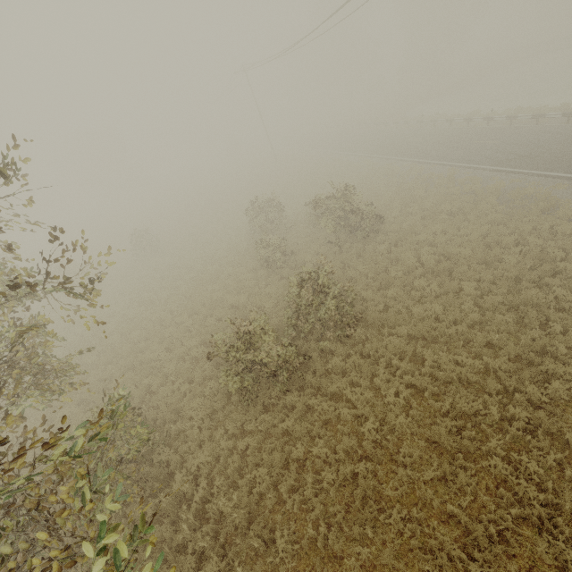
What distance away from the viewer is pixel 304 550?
6.69 m

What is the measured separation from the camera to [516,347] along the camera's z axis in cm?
855

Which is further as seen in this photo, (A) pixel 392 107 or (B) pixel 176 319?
(A) pixel 392 107

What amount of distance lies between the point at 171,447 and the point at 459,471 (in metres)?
9.04

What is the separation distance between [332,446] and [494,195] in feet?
51.6

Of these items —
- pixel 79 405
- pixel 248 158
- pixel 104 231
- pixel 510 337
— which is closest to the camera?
pixel 510 337

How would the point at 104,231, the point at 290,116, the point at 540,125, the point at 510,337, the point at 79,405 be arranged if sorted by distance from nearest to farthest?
the point at 510,337
the point at 79,405
the point at 540,125
the point at 104,231
the point at 290,116

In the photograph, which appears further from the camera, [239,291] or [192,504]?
[239,291]

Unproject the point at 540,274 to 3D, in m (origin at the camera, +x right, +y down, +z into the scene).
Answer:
(9.41, -0.41, 10.59)

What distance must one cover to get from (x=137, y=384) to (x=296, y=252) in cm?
1141

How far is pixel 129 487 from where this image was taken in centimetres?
899

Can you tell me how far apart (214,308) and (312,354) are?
7.32 meters

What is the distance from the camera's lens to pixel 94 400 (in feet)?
43.5

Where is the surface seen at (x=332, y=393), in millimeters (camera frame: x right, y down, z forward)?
(1568, 3669, 9742)

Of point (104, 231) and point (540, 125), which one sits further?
point (104, 231)

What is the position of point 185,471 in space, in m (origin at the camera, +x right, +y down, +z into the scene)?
(-3.12, 5.75, 8.88)

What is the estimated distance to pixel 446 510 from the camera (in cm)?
653

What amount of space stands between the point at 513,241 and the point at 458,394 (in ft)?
25.7
